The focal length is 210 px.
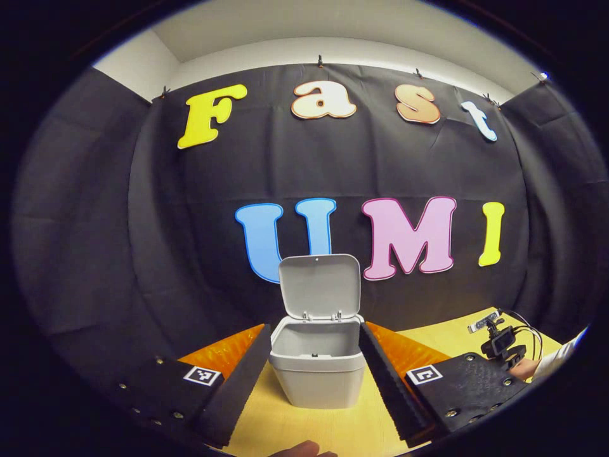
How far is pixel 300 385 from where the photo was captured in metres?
0.322

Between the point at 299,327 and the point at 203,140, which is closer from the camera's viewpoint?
the point at 299,327

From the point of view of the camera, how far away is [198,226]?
708mm

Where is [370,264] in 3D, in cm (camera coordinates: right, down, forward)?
(22.4, 13.8, 65.7)

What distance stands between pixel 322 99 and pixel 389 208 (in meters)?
0.534

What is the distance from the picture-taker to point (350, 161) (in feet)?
2.105

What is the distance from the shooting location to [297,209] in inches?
26.26

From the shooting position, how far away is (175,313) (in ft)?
2.121

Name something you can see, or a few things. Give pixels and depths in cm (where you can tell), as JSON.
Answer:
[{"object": "grey desktop bin", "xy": [318, 368], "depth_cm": 30.7}, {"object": "wooden table", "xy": [313, 431]}]

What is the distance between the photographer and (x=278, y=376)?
1.089ft

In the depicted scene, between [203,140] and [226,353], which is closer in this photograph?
[226,353]

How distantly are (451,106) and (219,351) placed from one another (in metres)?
1.075

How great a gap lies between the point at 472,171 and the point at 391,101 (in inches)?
17.84

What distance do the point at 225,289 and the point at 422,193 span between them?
84.0 centimetres

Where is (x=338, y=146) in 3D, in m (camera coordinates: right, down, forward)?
(0.114, -0.323, 0.642)

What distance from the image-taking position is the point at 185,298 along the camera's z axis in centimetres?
70.7

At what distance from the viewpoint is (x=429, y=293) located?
25.75 inches
